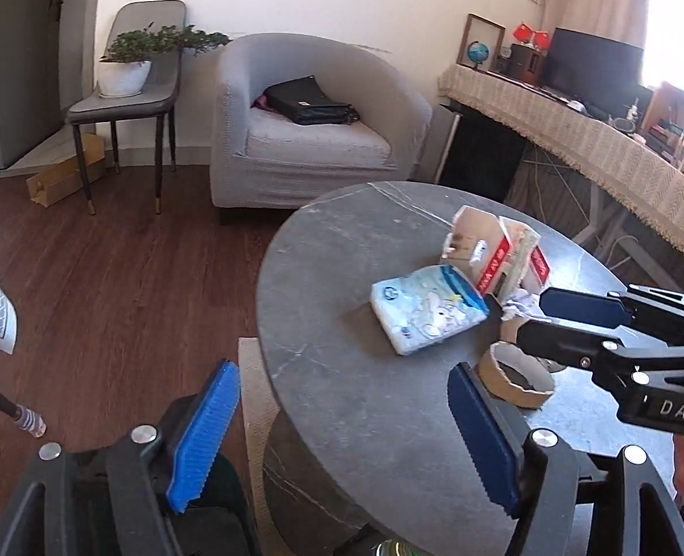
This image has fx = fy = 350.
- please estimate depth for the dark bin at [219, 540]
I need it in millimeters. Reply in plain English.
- Its depth is about 467 mm.
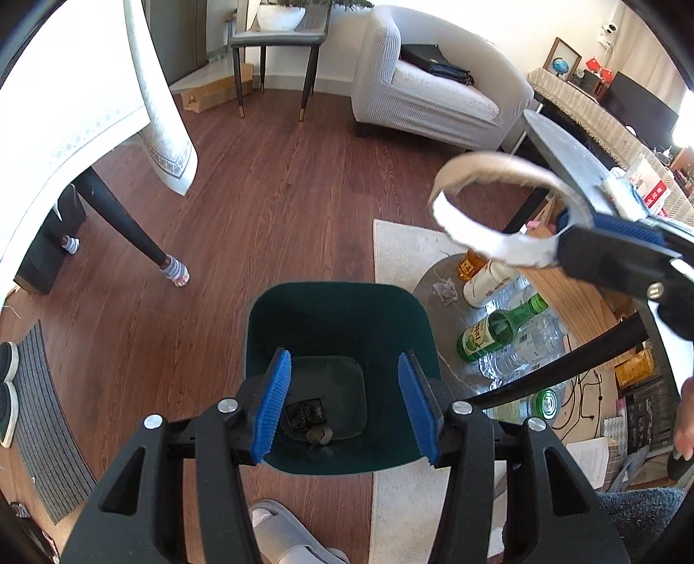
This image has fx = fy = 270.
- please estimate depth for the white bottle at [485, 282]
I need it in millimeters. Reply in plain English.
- Its depth is about 472 mm.
